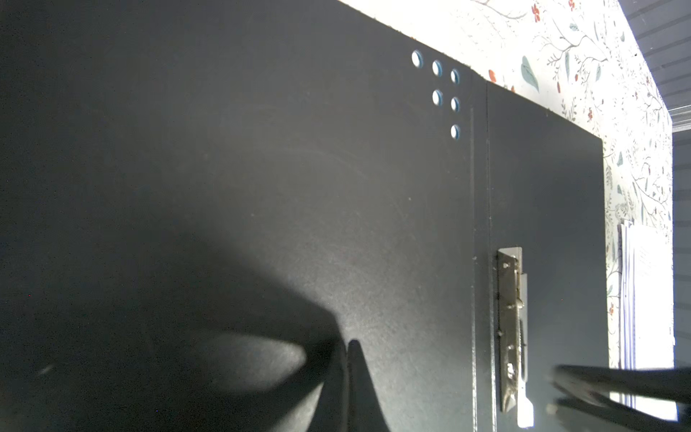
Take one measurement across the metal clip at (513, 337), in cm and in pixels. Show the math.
True size ~ 1.8 cm
Opposite edges: (499, 338), (526, 337)
Apparent size = sqrt((526 - 499)**2 + (338 - 337)**2) = 27 px
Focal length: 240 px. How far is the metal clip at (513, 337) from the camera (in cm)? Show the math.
Depth = focal length * true size / apparent size = 240 * 1.8 / 27 = 16.0 cm
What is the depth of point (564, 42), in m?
0.231
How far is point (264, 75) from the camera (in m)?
0.086
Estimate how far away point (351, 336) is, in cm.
10.1
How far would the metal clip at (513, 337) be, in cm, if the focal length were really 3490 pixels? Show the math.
Depth = focal length * true size / apparent size = 3490 * 1.8 / 27 = 232.7 cm
